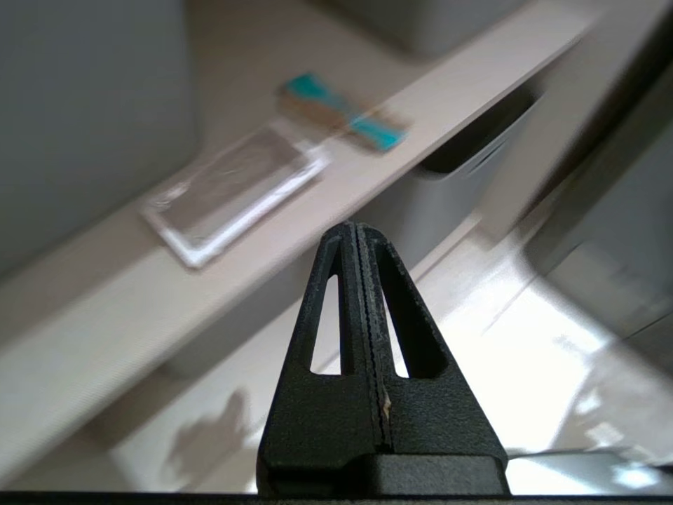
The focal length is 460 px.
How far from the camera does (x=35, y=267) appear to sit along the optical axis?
33.9cm

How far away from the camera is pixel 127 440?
0.656 metres

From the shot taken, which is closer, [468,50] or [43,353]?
[43,353]

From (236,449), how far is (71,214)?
475 mm

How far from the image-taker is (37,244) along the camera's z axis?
316 millimetres

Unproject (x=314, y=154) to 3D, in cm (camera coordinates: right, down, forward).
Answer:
(-2.0, -9.3, 43.7)

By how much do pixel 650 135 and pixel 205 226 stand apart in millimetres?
559

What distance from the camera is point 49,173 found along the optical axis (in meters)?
0.287

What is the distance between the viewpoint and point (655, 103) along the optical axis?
563mm

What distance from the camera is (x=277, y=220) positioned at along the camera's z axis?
1.303 feet

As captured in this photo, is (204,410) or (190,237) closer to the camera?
(190,237)

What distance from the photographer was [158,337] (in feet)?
1.082

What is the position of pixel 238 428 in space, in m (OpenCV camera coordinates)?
(-0.148, 0.269, 0.687)

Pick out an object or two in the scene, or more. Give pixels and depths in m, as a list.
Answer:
- packet (234, 192): 0.406 m
- teal scrap (343, 118): 0.465 m

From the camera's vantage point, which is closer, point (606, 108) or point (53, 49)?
point (53, 49)

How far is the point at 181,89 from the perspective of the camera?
341 millimetres

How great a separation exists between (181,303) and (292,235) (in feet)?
0.352

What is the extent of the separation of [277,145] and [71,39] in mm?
215
